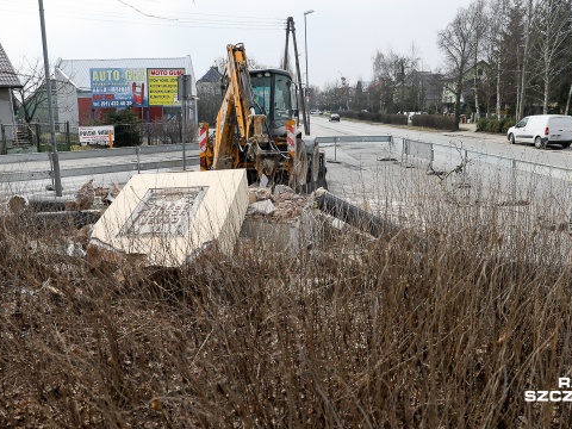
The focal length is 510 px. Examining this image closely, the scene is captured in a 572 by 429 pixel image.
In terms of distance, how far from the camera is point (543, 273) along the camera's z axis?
10.4 feet

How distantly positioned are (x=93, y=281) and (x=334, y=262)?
5.38 ft

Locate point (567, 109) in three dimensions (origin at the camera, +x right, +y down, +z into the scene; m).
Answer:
(18.18, -6.82, 34.37)

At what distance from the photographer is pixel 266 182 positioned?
9432 millimetres

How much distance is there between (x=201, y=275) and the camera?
3.64 metres

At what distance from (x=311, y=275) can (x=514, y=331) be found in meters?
1.18

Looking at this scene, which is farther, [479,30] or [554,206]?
[479,30]

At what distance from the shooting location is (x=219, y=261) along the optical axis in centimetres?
366

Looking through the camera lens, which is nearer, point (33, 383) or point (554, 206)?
point (33, 383)

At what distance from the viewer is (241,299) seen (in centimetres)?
305

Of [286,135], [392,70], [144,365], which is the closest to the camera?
[144,365]

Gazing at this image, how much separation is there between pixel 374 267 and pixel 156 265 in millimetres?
1733

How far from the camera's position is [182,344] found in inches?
111

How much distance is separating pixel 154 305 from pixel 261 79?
859 cm

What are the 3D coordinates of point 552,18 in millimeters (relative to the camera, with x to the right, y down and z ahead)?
(16472, -12160, 32895)

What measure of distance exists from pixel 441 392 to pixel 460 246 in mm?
1427

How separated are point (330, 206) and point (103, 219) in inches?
110

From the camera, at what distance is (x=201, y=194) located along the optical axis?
557 centimetres

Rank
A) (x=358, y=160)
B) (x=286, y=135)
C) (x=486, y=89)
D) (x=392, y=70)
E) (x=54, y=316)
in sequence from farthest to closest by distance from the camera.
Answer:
(x=392, y=70) > (x=486, y=89) > (x=358, y=160) > (x=286, y=135) > (x=54, y=316)

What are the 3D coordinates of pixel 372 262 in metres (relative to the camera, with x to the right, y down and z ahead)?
(0.56, 0.31, 3.37)

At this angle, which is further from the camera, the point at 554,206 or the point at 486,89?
the point at 486,89

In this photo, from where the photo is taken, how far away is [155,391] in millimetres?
2529

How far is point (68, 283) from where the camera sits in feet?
11.9
